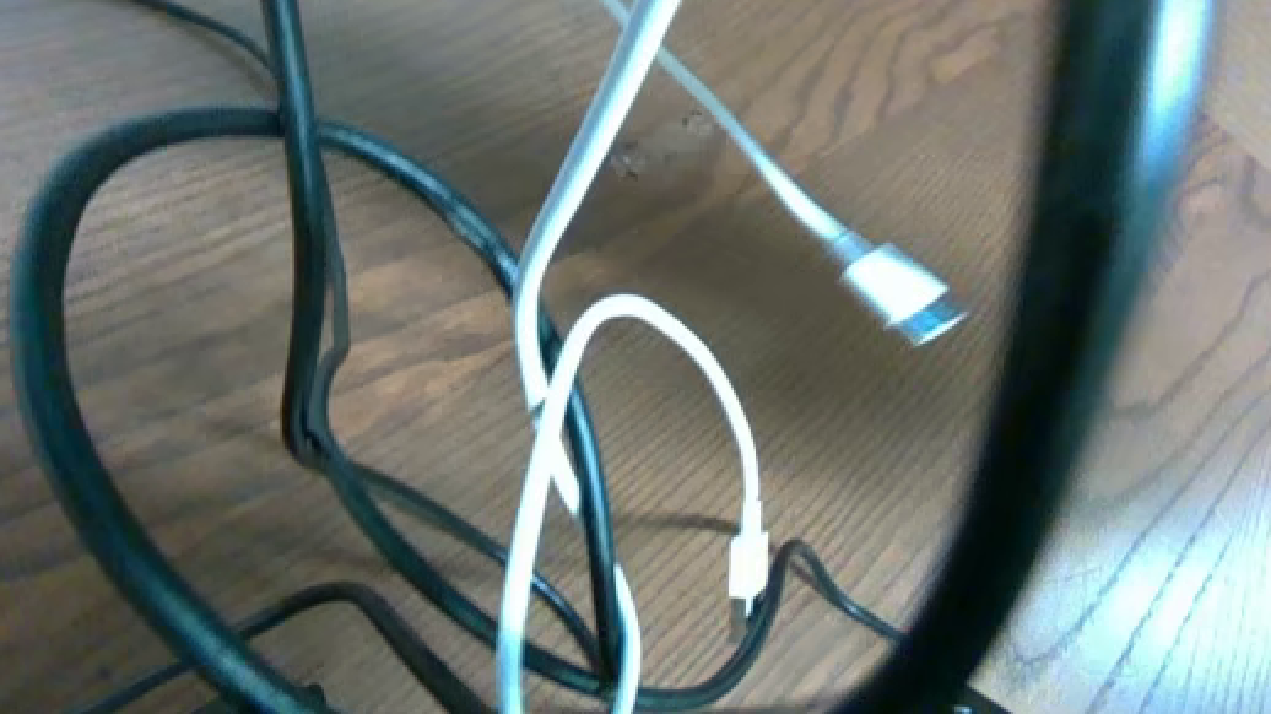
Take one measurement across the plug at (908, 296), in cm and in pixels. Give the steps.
True size: about 6.7 cm
Edge pixels: (846, 234), (945, 333)
Size in the image = sqrt((945 - 846)^2 + (333 - 234)^2) = 140 px
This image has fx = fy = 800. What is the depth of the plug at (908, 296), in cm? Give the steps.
Depth = focal length * true size / size in the image = 800 * 6.7 / 140 = 38.3 cm
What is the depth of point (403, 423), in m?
0.256
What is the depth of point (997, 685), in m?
0.295
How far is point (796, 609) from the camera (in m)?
0.279
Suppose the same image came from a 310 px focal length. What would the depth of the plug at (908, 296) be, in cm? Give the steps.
Depth = focal length * true size / size in the image = 310 * 6.7 / 140 = 14.8 cm
